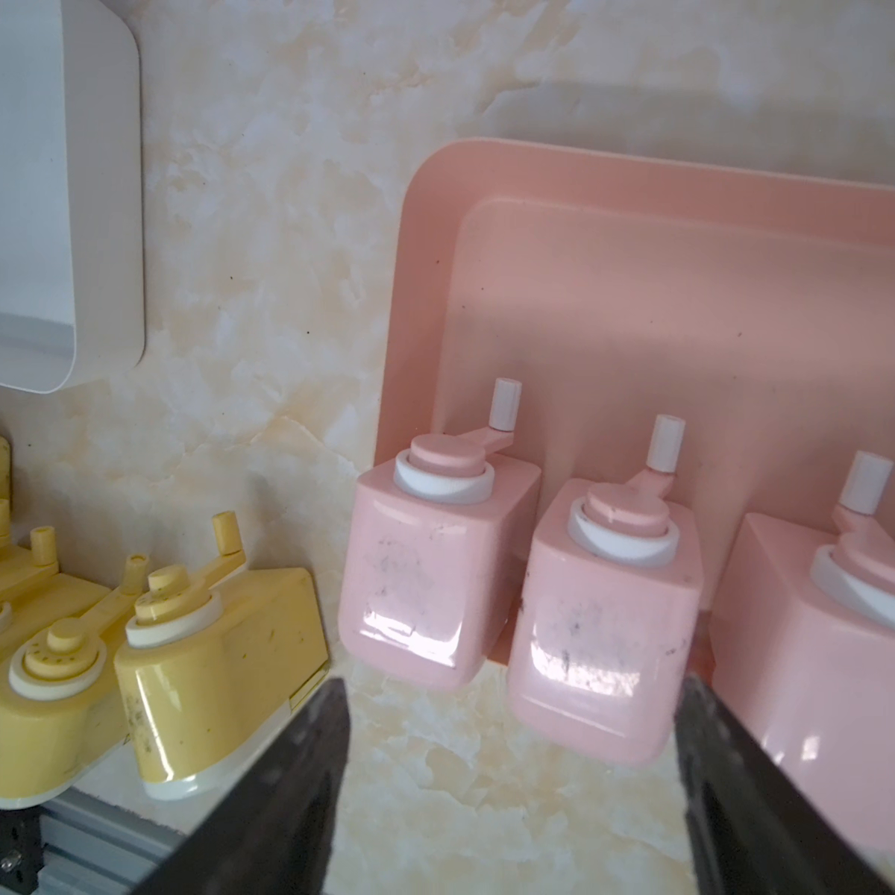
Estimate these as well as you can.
### Approach-axis distance from fingertips to the end pink sharpener at <441, 529>, please.
~6.6 cm.

### Test item: indicate whether the end pink sharpener at <441, 529> is located left or right of the gripper.
Left.

